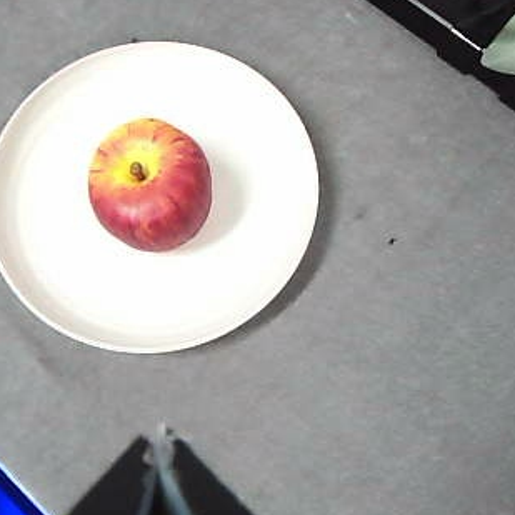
With only a small cloth at hand, which would be easier to cover completely, the apple or the plate seen at [254, 244]?
The apple

In a largest-first ranking, would it be wrong to place the apple behind the plate seen at [254, 244]?
No

If the apple gets towed away from the middle of the image, which side goes first, left or right?
Left

